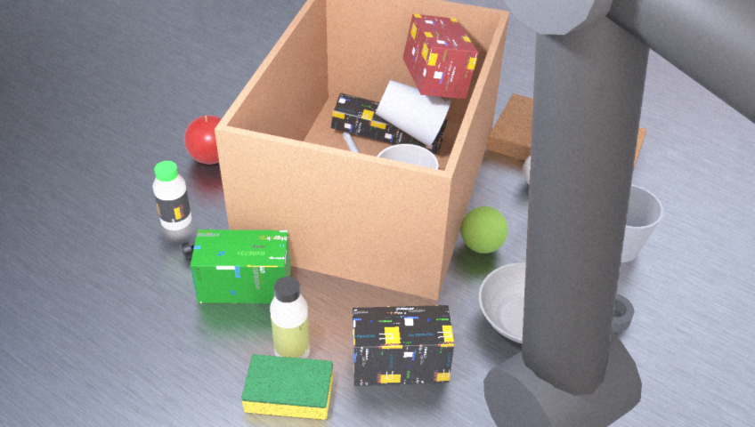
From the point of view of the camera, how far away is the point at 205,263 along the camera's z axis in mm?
1045

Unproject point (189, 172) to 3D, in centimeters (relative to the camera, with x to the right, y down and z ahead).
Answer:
(-29.6, -6.5, 128.5)

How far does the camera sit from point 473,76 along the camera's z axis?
131.5cm

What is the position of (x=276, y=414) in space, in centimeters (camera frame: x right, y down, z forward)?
(-12.0, 23.8, 96.8)

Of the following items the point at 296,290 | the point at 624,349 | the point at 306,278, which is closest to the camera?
the point at 624,349

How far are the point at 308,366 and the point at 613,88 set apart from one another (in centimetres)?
56.9

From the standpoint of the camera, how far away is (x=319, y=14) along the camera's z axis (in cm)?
128.0

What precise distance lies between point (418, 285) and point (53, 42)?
906 mm

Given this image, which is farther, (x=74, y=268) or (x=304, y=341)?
(x=74, y=268)

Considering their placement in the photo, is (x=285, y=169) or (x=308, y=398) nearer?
(x=308, y=398)

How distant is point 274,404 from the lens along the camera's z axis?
0.96m

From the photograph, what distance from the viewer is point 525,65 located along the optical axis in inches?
59.99

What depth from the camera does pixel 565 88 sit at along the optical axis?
554 mm

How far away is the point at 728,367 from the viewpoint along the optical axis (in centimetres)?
103.6

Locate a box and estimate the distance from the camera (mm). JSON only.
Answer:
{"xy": [439, 56], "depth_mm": 1140}

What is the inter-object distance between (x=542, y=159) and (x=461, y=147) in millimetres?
396

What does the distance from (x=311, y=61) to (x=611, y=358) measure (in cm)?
73.2

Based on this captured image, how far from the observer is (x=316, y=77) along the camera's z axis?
1.34 meters
